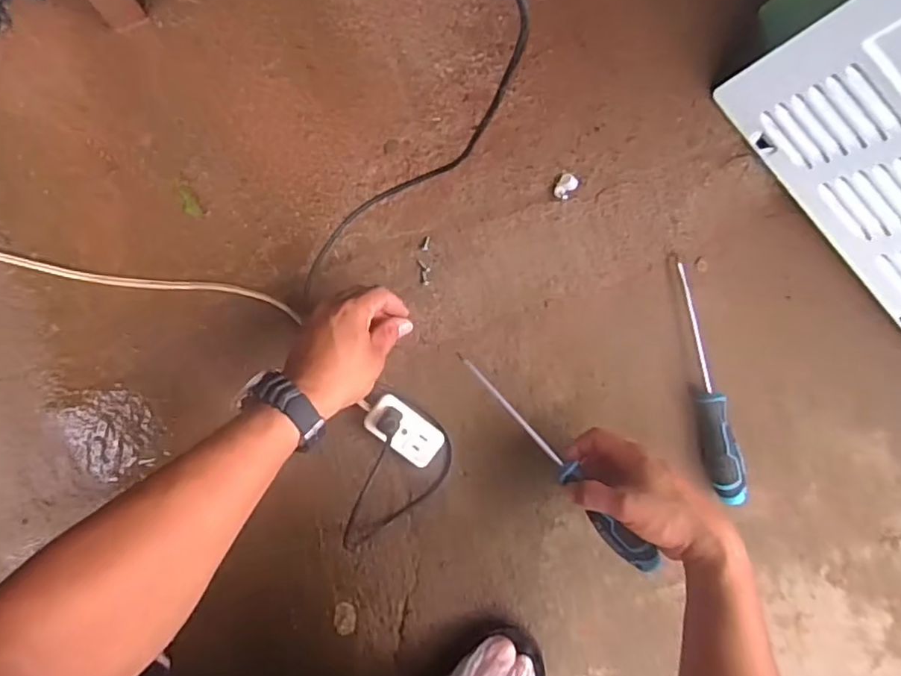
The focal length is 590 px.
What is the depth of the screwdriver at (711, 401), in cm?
60.6
